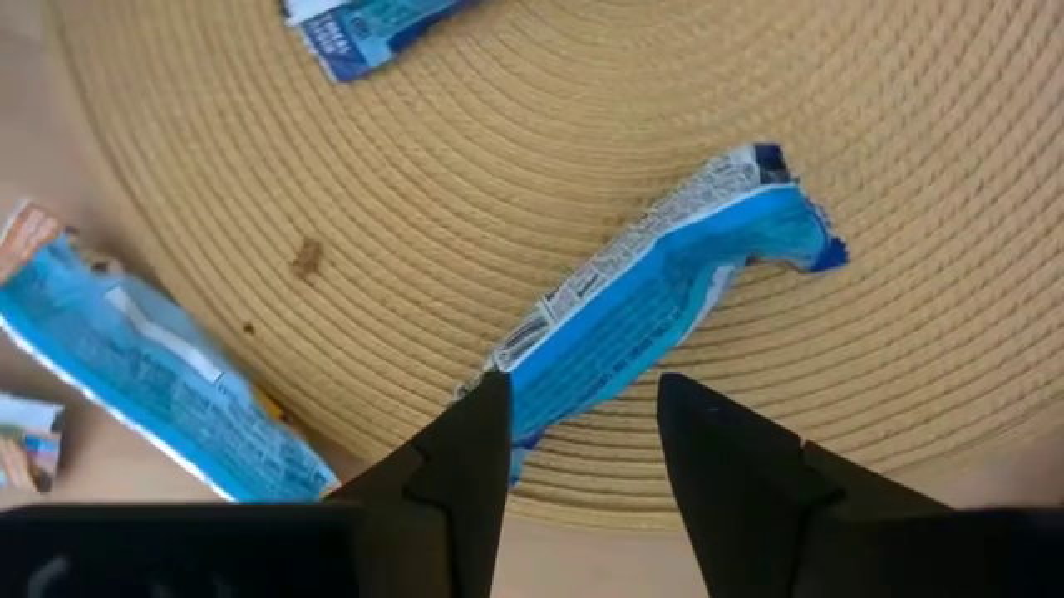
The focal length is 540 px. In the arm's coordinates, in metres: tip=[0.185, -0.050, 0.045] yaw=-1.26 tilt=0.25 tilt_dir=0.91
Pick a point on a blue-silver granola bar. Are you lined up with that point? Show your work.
Blue-silver granola bar: at (667, 308)
Where the gripper would land: (592, 359)
Offset right in the image ≈ 0.018 m
Offset up in the image ≈ 0.013 m
Image right, in the arm's axes = (cos(yaw), sin(yaw)) = (cos(-1.26), sin(-1.26)) = (0.306, -0.952)
Image up, in the arm's axes = (-sin(yaw), cos(yaw)) = (0.952, 0.306)
Move = offset right × image right + offset up × image up = 0.018 × (0.306, -0.952) + 0.013 × (0.952, 0.306) = (0.018, -0.013) m
New position = tip + move = (0.185, -0.050) + (0.018, -0.013) = (0.203, -0.063) m
Distance to move = √(0.018² + (-0.013)²) = 0.022 m
Lined up (within 0.02 m)? 0.022 ≥ 0.02, so no
